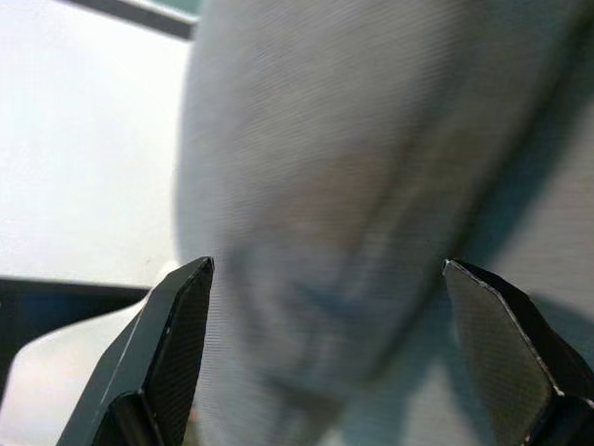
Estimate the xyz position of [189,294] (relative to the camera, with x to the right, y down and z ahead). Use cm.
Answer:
(-2.4, 1.6, 9.0)

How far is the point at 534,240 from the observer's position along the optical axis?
0.119 m

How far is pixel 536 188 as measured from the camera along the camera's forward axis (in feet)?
0.389

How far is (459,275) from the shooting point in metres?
0.106

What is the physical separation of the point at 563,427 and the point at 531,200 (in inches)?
2.78

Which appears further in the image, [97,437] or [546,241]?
[546,241]

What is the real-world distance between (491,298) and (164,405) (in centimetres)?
7.2

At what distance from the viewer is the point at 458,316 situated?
104mm

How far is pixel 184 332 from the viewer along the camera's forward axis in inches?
3.32

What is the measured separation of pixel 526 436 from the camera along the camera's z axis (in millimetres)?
74

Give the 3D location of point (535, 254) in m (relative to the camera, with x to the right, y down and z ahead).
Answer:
(0.070, 0.009, 0.118)

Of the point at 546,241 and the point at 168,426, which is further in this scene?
the point at 546,241

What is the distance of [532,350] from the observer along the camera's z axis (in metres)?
0.075

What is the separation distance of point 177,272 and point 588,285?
10.8cm

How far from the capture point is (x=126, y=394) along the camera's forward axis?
6.6cm

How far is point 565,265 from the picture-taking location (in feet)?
0.367

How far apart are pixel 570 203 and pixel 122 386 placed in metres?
0.120

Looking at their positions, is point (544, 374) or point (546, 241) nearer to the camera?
point (544, 374)

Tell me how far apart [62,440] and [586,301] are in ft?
0.403

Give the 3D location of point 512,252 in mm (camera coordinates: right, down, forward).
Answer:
(66, 9, 122)
